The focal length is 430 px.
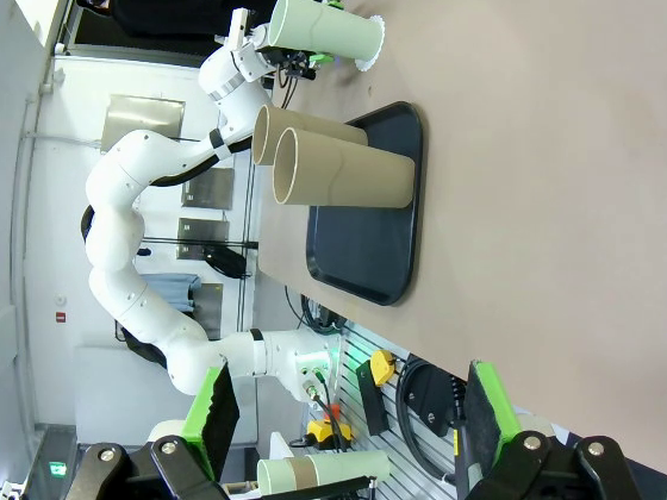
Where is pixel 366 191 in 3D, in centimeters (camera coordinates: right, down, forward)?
(3.7, -6.7, 48.3)

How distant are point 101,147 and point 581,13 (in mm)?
4419

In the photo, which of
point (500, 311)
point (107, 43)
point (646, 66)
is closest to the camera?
point (646, 66)

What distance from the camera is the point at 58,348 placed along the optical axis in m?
3.773

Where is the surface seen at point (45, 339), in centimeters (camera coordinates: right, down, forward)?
(-299.7, 92.5, 372.5)

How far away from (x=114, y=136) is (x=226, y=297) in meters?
2.038

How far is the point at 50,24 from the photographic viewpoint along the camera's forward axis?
3.172 meters

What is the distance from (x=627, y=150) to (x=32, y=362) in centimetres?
496.5

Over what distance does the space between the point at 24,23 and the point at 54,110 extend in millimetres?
1163

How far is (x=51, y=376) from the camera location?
3.743 meters

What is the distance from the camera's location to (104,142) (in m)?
3.817

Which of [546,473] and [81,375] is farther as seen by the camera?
[81,375]

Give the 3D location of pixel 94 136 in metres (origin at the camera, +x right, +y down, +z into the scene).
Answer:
(-2.415, -1.150, 3.798)

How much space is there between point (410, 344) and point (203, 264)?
13.265 ft

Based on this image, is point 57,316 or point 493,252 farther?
point 57,316

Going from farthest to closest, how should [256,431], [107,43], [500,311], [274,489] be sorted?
1. [256,431]
2. [107,43]
3. [274,489]
4. [500,311]

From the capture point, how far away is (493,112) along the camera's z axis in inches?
15.53

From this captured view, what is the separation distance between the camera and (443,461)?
0.635 meters

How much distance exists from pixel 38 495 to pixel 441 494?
4.003 meters

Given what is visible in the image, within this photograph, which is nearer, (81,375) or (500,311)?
(500,311)

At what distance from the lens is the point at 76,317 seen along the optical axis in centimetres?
383.9

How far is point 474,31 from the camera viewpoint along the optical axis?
1.366ft

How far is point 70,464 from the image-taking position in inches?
136.46
